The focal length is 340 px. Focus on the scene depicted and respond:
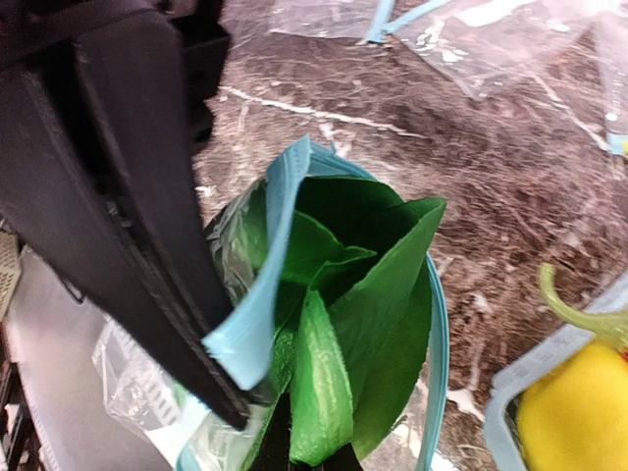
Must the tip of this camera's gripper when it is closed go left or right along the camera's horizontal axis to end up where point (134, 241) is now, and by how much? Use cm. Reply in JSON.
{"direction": "left", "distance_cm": 2.6}

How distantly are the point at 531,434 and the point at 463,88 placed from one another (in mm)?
250

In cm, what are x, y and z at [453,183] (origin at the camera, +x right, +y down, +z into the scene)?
(11.0, -3.9, 22.9)

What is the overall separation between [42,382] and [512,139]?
73.8 centimetres

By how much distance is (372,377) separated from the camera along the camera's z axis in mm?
97

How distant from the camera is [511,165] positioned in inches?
8.34

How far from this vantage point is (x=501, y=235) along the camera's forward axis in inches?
8.10

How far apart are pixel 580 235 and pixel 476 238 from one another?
0.261 ft

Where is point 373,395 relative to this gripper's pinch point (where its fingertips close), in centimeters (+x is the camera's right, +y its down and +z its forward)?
(2.1, -0.2, 0.2)

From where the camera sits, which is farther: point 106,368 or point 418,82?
point 106,368

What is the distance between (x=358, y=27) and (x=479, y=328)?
0.30 meters

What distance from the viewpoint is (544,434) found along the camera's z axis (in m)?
0.10

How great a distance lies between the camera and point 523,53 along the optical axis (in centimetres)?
22.0

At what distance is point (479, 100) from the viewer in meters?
0.23

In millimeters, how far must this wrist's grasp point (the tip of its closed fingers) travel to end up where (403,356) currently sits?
36

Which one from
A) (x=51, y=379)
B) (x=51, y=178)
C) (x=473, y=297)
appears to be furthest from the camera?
(x=51, y=379)

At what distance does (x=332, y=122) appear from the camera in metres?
0.29

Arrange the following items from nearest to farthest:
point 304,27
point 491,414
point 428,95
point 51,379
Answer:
point 491,414 < point 428,95 < point 304,27 < point 51,379

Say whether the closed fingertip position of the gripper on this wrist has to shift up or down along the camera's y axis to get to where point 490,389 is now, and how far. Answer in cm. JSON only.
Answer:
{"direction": "down", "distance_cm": 5.0}

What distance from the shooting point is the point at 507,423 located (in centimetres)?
11.4

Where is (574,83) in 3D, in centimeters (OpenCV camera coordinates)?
(22.3, -12.6, 19.6)

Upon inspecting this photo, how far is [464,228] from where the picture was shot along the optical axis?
21.9 cm

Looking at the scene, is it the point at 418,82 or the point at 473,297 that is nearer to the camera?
the point at 473,297

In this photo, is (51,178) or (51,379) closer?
(51,178)

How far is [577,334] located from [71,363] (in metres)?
0.56

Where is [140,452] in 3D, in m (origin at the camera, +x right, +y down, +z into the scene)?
(-0.186, 0.246, 0.296)
